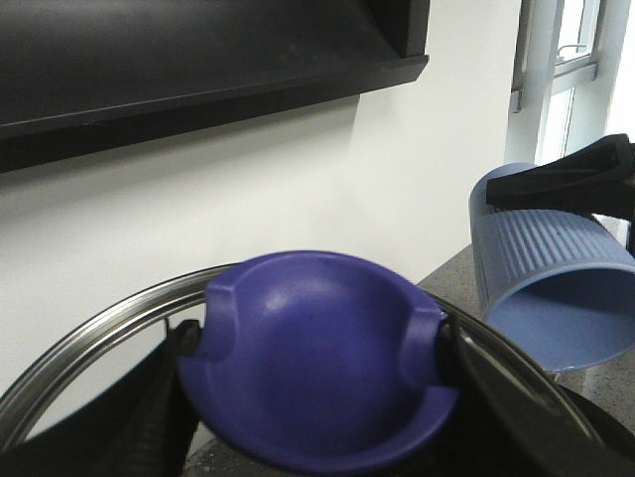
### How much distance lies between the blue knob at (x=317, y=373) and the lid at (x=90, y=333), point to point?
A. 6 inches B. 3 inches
B

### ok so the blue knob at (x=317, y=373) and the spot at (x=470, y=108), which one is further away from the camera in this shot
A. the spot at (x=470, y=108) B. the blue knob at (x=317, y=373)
A

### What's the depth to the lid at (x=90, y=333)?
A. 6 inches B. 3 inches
A

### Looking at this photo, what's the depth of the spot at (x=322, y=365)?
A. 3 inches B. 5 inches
B

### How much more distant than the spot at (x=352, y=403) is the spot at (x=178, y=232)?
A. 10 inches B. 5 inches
A

